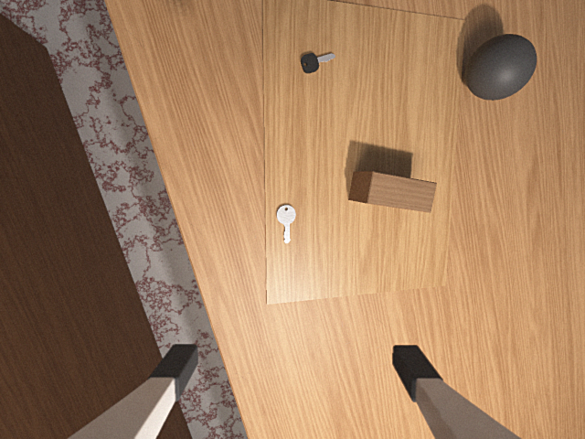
Prompt: How far is the ball near 501,67 from where the picture was taken?
Response: I'd estimate 31.5 cm.

Prompt: From the viewpoint of this shot, is the key near 286,219 under 80 cm away?
Response: yes

Prompt: By what amount is pixel 527,210 deeper than pixel 277,92?
Response: Roughly 10.9 cm.

Prompt: Which is nearer to the camera, would you say: the block near 392,191 or pixel 410,433?
Response: the block near 392,191

Prompt: From this vantage point, how far off is pixel 158,140?
Response: Maybe 30.0 cm.

Prompt: Please tell me the depth of pixel 287,71 as seen from the camera.
Response: It's 31.8 cm away.

Prompt: Of the two, pixel 321,316 and pixel 287,80, which is closest to the camera?
Response: Going with pixel 287,80.

